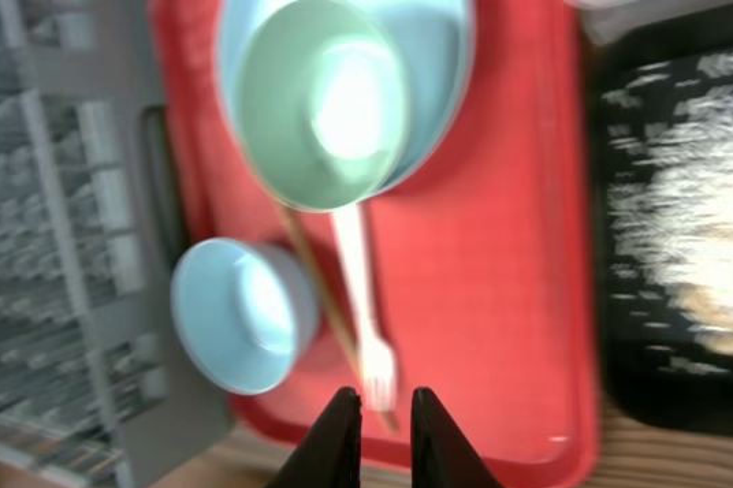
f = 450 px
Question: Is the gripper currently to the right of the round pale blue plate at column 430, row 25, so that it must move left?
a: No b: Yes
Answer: a: No

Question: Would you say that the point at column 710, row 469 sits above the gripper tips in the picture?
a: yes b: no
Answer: b: no

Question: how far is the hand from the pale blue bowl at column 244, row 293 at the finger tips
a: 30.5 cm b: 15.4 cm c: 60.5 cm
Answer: a: 30.5 cm

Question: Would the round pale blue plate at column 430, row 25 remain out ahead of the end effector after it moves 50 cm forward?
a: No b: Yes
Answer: a: No

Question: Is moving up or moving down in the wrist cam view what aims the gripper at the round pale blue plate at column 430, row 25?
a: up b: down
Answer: a: up

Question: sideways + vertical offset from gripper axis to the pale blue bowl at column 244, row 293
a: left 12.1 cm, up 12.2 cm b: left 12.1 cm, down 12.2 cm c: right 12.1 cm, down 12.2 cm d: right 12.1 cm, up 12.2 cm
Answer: b: left 12.1 cm, down 12.2 cm

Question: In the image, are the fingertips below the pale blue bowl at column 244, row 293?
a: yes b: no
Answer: a: yes

